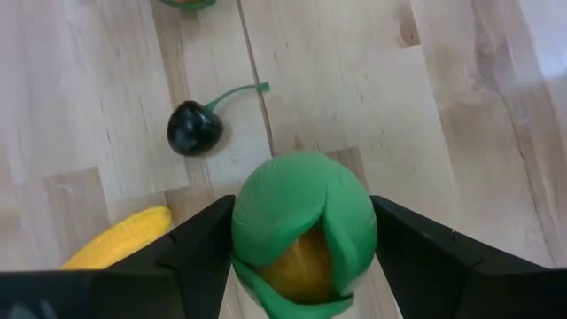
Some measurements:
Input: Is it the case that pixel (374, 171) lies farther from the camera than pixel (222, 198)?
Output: yes
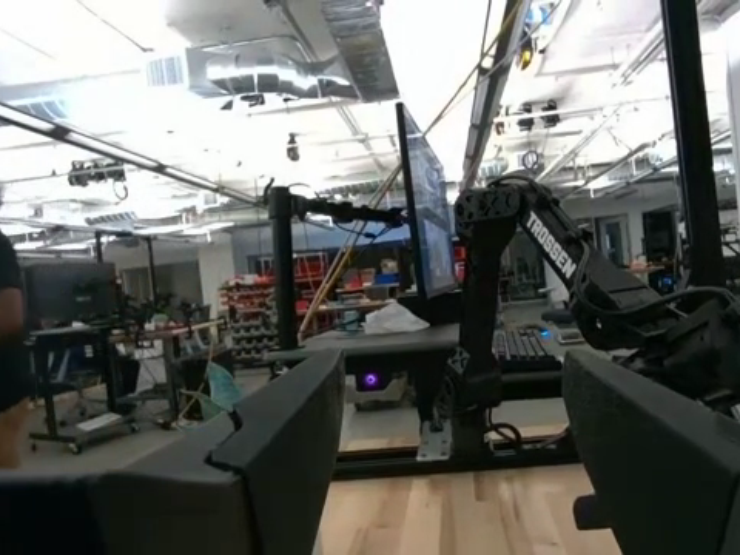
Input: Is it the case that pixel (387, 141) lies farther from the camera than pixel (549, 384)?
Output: yes
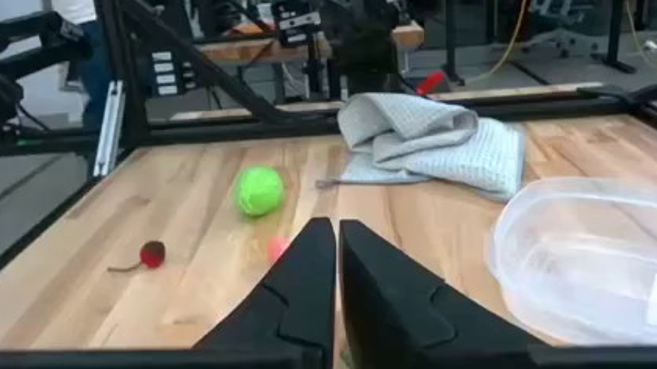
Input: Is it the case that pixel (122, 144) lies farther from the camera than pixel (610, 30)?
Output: no
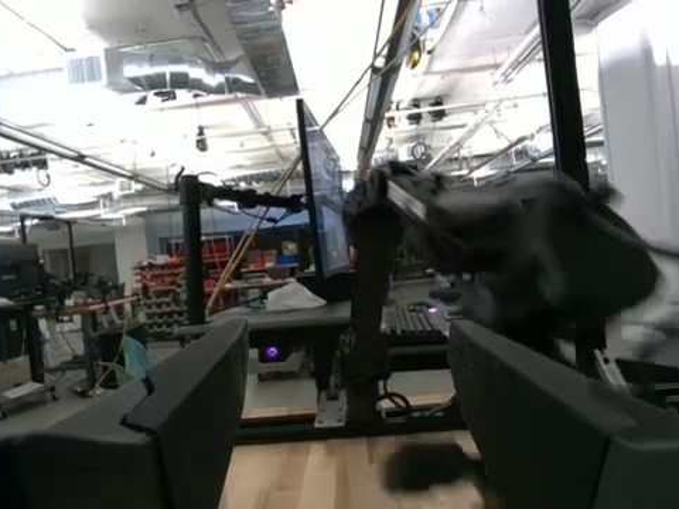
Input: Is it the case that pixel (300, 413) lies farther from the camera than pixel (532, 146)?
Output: no
